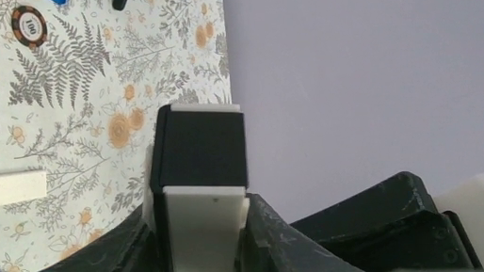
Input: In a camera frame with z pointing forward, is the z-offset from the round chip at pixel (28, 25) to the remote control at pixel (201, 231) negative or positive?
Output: negative
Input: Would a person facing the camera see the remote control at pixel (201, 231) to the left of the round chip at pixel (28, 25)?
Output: yes
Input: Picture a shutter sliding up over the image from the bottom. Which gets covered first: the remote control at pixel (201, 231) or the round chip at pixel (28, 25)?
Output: the remote control
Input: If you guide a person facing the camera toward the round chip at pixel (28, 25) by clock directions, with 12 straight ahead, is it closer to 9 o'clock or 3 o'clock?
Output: 3 o'clock
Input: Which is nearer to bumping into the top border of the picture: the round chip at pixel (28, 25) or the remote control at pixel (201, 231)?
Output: the round chip
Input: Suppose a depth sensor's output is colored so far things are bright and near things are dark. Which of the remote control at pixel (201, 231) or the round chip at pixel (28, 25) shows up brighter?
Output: the round chip
